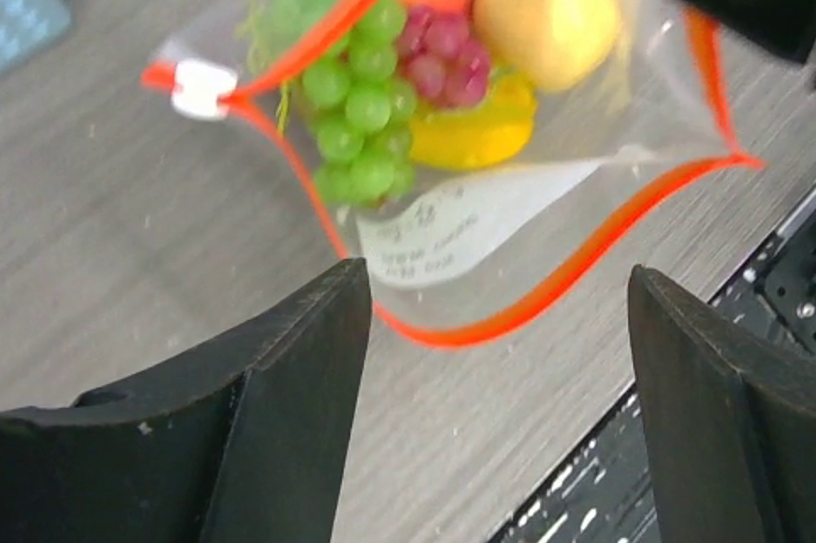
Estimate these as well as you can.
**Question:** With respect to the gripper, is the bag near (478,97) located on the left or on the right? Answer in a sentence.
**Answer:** To reach the bag near (478,97), the hand has to go left.

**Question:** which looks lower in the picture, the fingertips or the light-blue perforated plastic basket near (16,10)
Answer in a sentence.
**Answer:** The fingertips are lower in the picture.

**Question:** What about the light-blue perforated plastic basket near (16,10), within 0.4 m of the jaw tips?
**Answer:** yes

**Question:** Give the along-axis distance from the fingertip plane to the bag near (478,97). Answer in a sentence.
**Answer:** Moving straight along its axis, the tool tip reaches the level of the bag near (478,97) after 13.7 cm.

